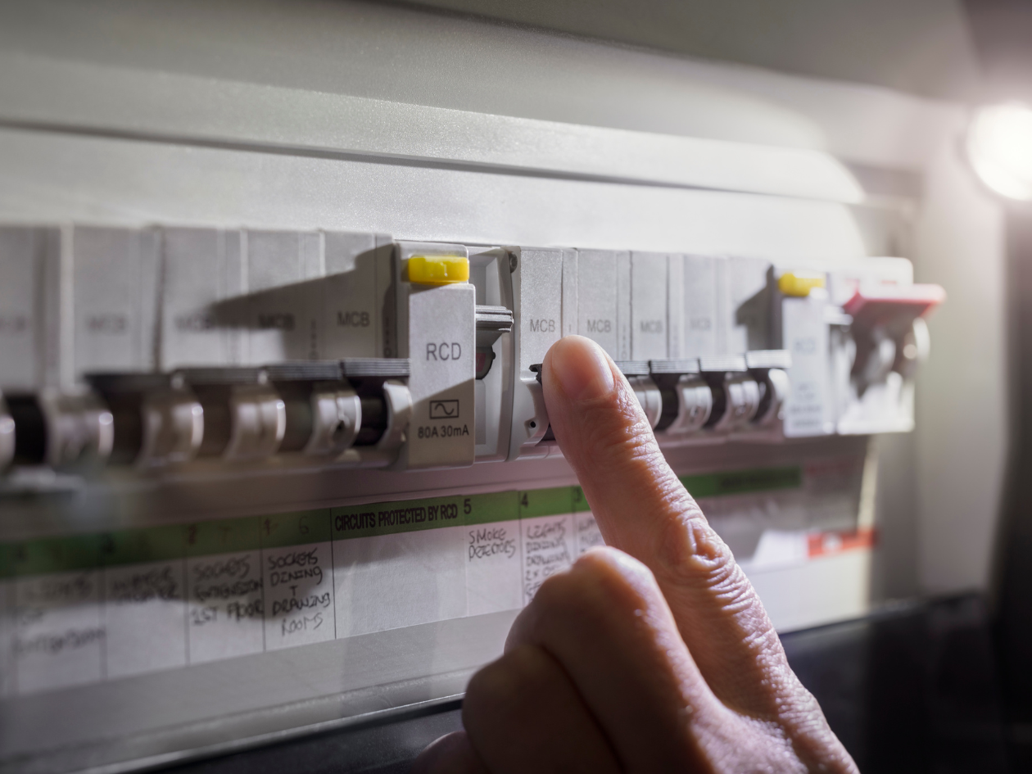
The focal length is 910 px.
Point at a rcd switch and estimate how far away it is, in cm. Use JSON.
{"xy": [438, 353], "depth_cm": 23.7}
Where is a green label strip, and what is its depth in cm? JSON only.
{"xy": [291, 529], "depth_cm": 24.6}
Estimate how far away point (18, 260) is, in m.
0.204
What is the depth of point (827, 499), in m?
0.344
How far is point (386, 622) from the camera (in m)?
0.259
